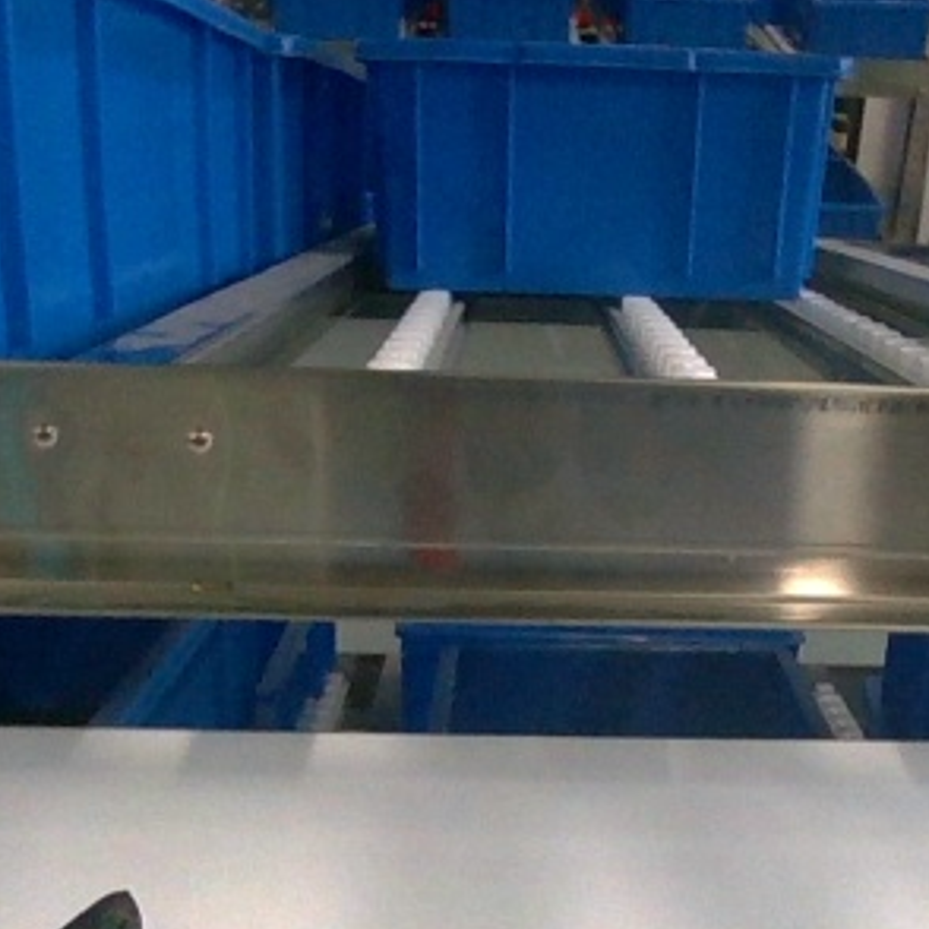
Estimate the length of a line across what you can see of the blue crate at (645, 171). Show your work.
True size ≈ 32.3 cm
Edges: (381, 165), (820, 175)
Size in the image = √((820 - 381)² + (175 - 165)²) = 439 px
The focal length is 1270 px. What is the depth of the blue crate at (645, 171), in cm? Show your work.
Distance = focal length × true size / size in the image = 1270 × 32.3 / 439 = 93.4 cm
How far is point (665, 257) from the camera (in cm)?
94.5
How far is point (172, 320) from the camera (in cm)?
57.5
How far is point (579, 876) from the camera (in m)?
0.501
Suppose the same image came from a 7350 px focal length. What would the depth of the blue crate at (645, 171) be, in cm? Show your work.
Distance = focal length × true size / size in the image = 7350 × 32.3 / 439 = 540.8 cm
